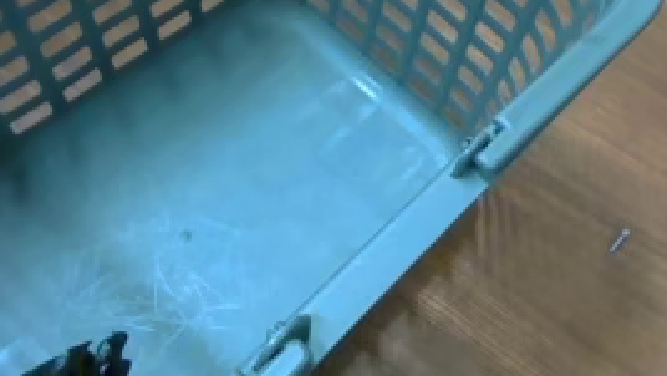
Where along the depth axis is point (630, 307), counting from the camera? Around 56.6 centimeters.
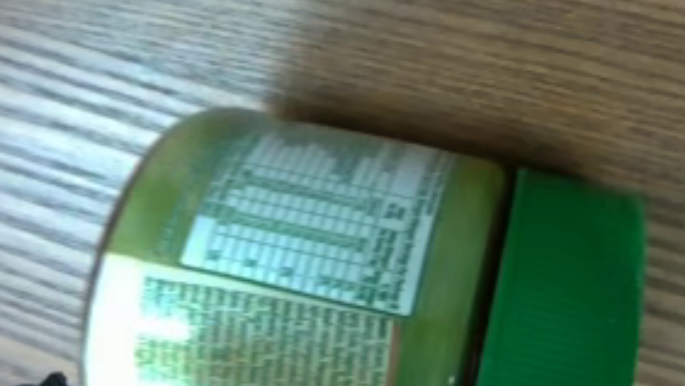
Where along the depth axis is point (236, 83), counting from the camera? Around 17.4 centimeters.
